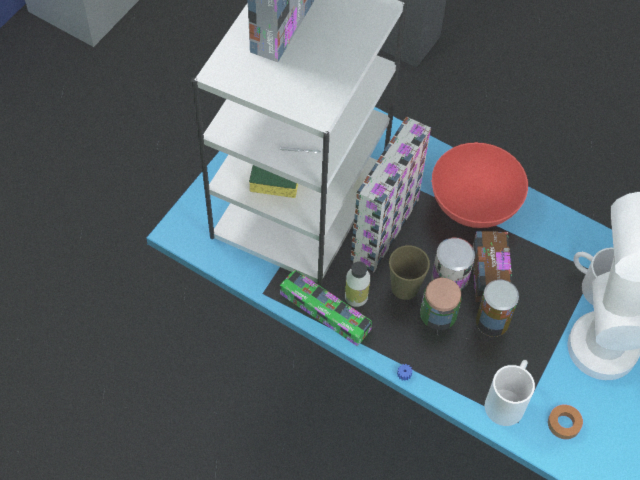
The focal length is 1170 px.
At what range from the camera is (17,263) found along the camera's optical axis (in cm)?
329.9

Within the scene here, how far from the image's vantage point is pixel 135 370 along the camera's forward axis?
10.299 feet

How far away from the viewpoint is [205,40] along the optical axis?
373.1 cm

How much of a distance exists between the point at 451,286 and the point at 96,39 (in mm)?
1882

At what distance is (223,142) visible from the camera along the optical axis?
2098 millimetres

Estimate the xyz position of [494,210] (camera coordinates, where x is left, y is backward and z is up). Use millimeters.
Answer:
(-366, -2444, 62)

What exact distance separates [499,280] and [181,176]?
4.832ft

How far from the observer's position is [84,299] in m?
3.246

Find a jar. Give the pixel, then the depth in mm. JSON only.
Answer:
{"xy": [440, 303], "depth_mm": 2229}

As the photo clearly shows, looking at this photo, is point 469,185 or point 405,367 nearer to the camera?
point 405,367

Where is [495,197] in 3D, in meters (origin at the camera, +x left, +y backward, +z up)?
(-0.371, -2.461, 0.090)

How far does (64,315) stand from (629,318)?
66.77 inches

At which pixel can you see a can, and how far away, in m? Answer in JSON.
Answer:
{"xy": [497, 308], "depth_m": 2.198}

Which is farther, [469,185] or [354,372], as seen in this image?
[354,372]

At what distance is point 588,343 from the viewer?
224.7cm

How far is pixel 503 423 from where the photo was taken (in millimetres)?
2195

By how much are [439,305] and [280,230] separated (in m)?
0.380

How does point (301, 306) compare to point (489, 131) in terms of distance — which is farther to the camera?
point (489, 131)

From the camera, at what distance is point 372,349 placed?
2.280 m
